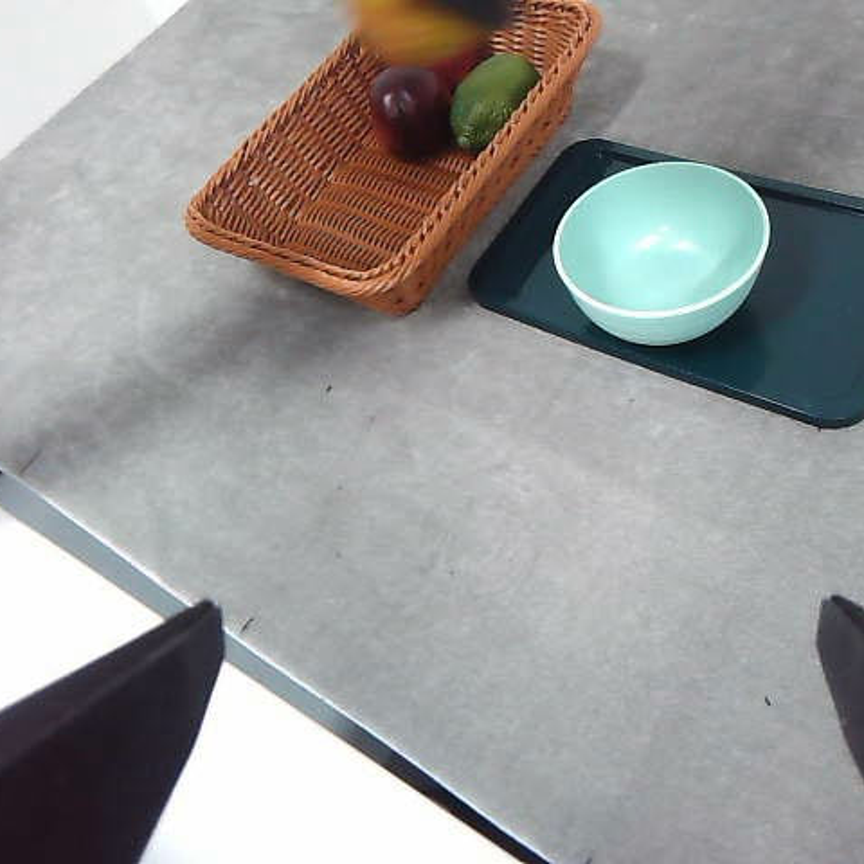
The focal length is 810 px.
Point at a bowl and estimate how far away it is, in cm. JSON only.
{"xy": [661, 247], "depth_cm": 50.8}
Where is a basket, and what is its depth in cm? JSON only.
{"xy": [353, 207], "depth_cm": 60.1}
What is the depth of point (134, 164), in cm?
70.7
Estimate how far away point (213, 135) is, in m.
0.705
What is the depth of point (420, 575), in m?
0.439
